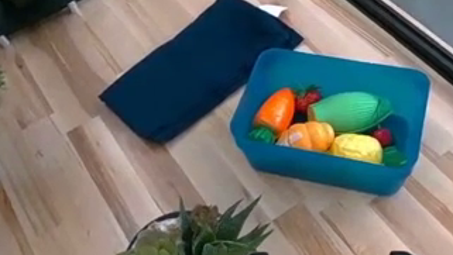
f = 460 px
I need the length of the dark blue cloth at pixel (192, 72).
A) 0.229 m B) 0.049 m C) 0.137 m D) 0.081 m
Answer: A) 0.229 m
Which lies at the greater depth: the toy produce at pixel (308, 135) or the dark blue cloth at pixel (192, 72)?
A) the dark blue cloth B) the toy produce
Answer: A) the dark blue cloth
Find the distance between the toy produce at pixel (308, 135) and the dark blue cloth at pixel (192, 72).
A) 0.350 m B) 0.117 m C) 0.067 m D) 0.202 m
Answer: D) 0.202 m
